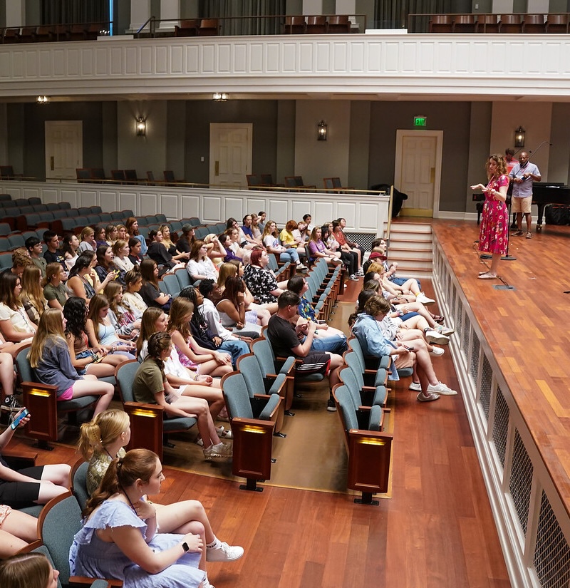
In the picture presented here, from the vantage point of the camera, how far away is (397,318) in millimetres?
7164

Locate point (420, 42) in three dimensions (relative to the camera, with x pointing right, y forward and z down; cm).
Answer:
(267, 1343, -495)

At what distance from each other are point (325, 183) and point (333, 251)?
14.1 ft

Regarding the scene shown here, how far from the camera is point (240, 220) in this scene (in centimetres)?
1513

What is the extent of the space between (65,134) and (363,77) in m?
9.81

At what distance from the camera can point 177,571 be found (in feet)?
9.29

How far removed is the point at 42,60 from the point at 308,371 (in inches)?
509

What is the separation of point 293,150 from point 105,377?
13.4 m

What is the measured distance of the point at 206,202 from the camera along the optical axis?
15227mm

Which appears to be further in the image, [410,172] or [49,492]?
[410,172]

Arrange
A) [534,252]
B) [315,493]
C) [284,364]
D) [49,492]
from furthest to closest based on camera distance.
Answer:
[534,252] > [284,364] > [315,493] > [49,492]

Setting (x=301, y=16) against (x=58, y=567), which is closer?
(x=58, y=567)

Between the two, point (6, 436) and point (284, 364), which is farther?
point (284, 364)

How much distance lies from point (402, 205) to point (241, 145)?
458 cm

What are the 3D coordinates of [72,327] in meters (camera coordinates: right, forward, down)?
(-1.56, 5.01, 0.25)

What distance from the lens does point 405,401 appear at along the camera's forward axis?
20.0ft

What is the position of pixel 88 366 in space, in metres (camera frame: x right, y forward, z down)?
(-1.49, 5.16, 0.55)

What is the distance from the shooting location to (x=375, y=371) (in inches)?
215

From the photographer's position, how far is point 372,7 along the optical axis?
16.8m

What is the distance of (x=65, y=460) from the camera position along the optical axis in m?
4.52

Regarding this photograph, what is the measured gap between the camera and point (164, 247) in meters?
9.64

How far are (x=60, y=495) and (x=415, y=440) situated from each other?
3.08 meters

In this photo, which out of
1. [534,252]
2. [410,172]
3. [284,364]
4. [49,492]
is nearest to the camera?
[49,492]
